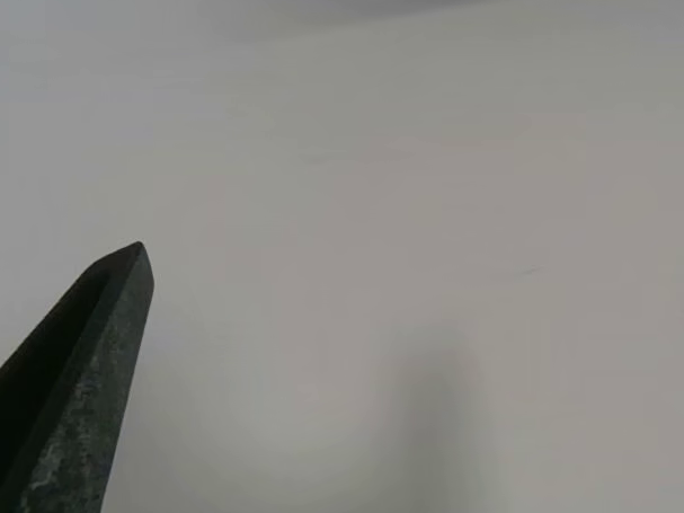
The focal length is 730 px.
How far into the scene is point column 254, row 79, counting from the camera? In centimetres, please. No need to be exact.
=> 31
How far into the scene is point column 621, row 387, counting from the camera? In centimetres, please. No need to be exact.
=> 22
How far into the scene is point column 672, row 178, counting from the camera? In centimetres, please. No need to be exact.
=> 25
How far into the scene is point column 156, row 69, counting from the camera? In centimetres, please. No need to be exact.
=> 32
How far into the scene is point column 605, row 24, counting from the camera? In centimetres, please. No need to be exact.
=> 28
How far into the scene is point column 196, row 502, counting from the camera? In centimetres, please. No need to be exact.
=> 23
